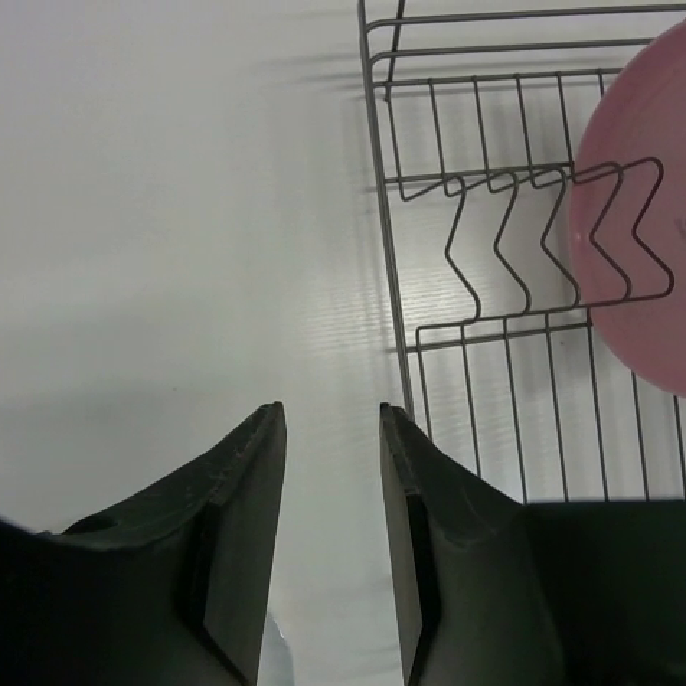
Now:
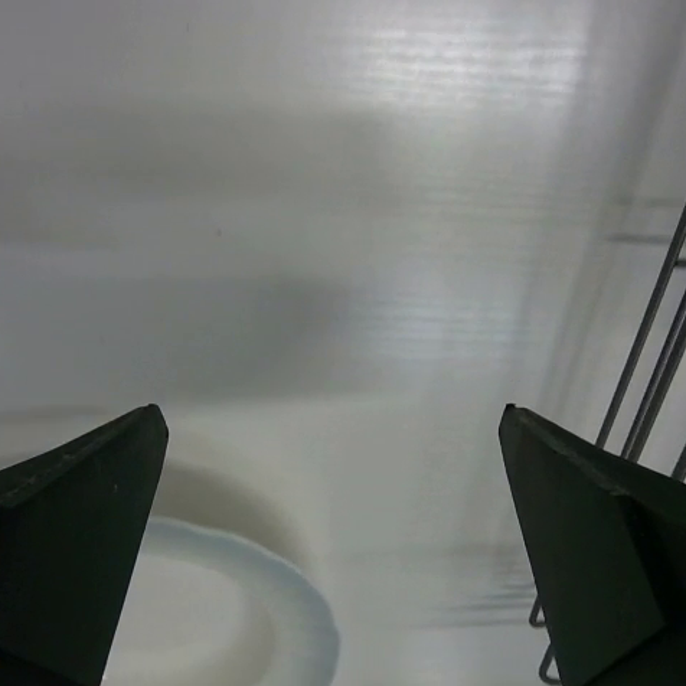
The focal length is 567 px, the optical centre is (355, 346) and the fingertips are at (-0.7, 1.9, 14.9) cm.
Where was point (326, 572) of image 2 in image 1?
[283, 626]
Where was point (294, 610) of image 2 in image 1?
[271, 659]
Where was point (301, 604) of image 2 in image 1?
[274, 654]
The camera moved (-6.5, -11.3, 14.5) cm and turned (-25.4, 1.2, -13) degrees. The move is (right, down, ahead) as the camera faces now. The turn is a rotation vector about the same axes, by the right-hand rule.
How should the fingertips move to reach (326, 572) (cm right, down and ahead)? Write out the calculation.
In image 1: (283, 626)
Lens distortion: small
Without the rotation = (283, 626) rotated by (25.4, -1.2, 13) degrees = (250, 335)
Shift in y = 335 - 572 = -237 px
Pixels from centre = 335 - 346 = -11 px
Depth = (focal length * move down - pixels from centre * move ahead) / shift = (567 * (-11.3) - (-11) * 14.5) / (-237) = (-6407.1 - (-159.5)) / (-237) = -6247.6 / (-237) = 26.4 cm
Right of the camera = (x - centre x) * depth / focal length = (326 - 355) * 26.4 / 567 = -1.4 cm
Down from the camera = (y - centre y) * depth / focal length = (572 - 346) * 26.4 / 567 = 10.5 cm
Offset = (right, down, depth) - fingertips = (-1.4, 10.5, 26.4) - (-0.7, 1.9, 14.9) = (-0.7, 8.6, 11.5) cm
Between the fingers? no
